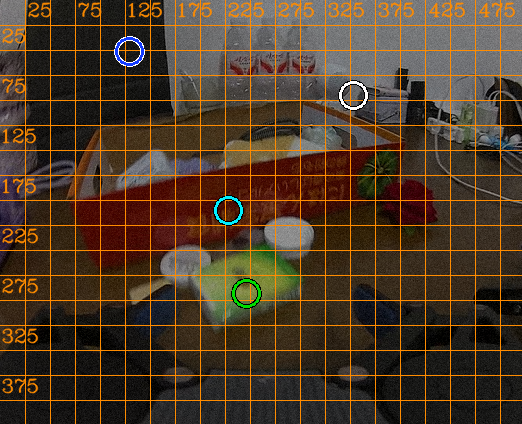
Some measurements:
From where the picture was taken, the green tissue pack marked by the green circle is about 18.2cm away.
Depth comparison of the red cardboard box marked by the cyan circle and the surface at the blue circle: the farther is the surface at the blue circle.
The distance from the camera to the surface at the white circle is 66.8cm.
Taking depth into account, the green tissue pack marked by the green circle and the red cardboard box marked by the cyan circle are 8.2cm apart.
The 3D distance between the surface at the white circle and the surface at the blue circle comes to 51.7cm.
